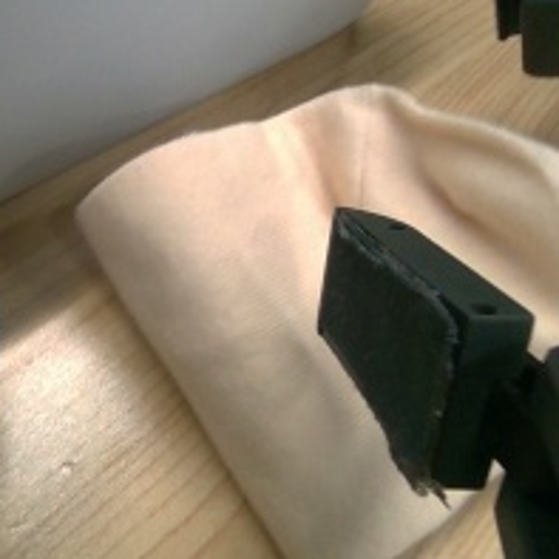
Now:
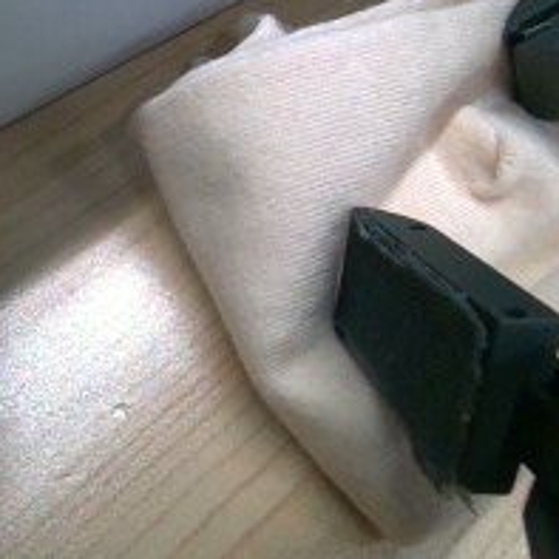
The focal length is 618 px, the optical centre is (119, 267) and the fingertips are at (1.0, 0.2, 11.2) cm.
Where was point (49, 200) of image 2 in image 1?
[4, 286]
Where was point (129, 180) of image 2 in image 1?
[80, 265]
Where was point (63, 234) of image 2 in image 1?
[20, 314]
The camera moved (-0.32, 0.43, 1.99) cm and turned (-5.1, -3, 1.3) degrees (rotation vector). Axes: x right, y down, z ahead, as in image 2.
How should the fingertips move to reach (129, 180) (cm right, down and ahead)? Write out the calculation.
Same point in image 1: (80, 265)
Lens distortion: small
Without the rotation = (80, 265) rotated by (5.1, 3, -1.3) degrees = (112, 210)
Shift in y = 210 − 180 = 30 px
Pixels from centre = 210 − 267 = -57 px
Depth = (focal length × move down − pixels from centre × move ahead) ÷ shift = (618 × 0.43 − (-57) × 1.99) ÷ 30 = (265.74 − (-113.43)) ÷ 30 = 379.17 ÷ 30 = 12.6 cm
Right of the camera = (x − centre x) × depth ÷ focal length = (129 − 119) × 12.6 ÷ 618 = 0.2 cm
Down from the camera = (y − centre y) × depth ÷ focal length = (180 − 267) × 12.6 ÷ 618 = -1.8 cm
From the fingertips = (right, down, depth) − fingertips = (0.2, -1.8, 12.6) − (1.0, 0.2, 11.2) = (-0.8, -2.0, 1.4) cm
Between the fingers? no
